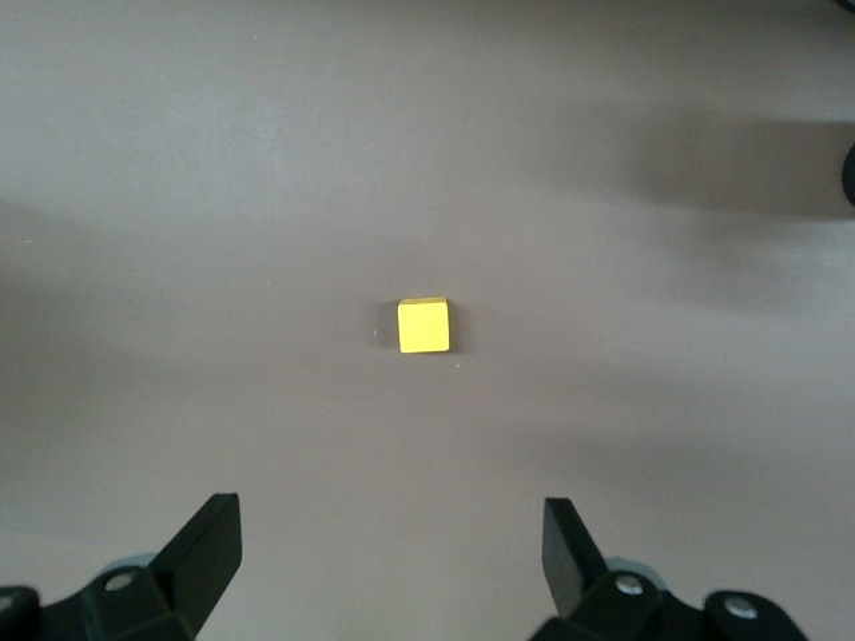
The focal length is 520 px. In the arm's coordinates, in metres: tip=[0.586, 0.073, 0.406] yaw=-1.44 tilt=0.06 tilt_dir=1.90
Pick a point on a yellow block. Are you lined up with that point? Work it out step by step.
Yellow block: at (424, 327)
Spot straight below the gripper: (439, 336)
Offset right in the picture: about -0.015 m
Offset up in the picture: about 0.009 m
Picture right, in the arm's axes = (cos(yaw), sin(yaw)) = (cos(-1.44), sin(-1.44)) = (0.130, -0.991)
Picture up, in the arm's axes = (-sin(yaw), cos(yaw)) = (0.991, 0.130)
Move = offset right * picture right + offset up * picture up = -0.015 * (0.130, -0.991) + 0.009 * (0.991, 0.130) = (0.007, 0.016) m
Goal = tip + move = (0.586, 0.073) + (0.007, 0.016) = (0.593, 0.089) m
Distance to move = sqrt(0.007^2 + 0.016^2) = 0.017 m
Lined up (within 0.02 m)? 0.017 < 0.02, so yes
